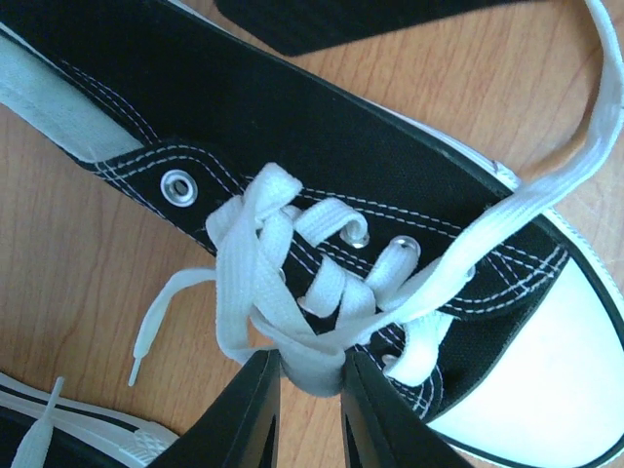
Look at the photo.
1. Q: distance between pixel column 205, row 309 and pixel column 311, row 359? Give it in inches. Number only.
3.8
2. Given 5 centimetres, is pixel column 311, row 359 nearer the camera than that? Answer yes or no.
No
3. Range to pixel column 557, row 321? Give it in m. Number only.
0.111
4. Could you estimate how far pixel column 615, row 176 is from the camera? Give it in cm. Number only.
13.7
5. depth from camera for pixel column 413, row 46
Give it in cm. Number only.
14.1
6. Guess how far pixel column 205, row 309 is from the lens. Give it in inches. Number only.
6.7
